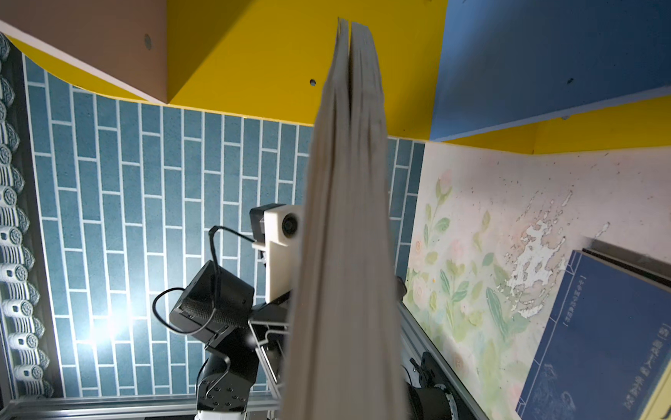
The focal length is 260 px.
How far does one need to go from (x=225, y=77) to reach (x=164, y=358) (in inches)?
27.32

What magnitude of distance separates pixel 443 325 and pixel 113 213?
0.721m

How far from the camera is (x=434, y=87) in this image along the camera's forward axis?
277 millimetres

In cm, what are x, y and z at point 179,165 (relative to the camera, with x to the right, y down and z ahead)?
(-34.0, -8.9, 59.1)

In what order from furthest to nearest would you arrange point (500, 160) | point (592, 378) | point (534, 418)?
point (500, 160) > point (534, 418) > point (592, 378)

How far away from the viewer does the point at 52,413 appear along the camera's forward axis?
0.610 m

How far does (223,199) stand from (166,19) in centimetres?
41.4

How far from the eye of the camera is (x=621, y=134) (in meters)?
0.219

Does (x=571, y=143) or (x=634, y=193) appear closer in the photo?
(x=634, y=193)

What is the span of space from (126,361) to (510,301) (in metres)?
0.839

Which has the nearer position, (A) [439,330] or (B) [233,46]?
(B) [233,46]

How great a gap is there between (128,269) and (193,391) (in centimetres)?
34.1

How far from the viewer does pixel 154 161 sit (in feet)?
1.914

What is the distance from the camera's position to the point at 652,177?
0.203m

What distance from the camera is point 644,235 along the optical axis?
203 millimetres

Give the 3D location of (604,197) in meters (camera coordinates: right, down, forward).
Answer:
(0.250, -0.011, 0.234)

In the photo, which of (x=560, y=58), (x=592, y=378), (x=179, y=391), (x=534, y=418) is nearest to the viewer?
(x=560, y=58)

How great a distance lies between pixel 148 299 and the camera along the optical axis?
2.049 feet

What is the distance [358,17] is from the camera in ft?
0.844

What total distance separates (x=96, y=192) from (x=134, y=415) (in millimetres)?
510

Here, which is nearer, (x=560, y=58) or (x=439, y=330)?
(x=560, y=58)

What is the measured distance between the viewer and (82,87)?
9.23 inches

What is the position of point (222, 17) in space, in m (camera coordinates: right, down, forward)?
(-0.099, -0.158, 0.242)
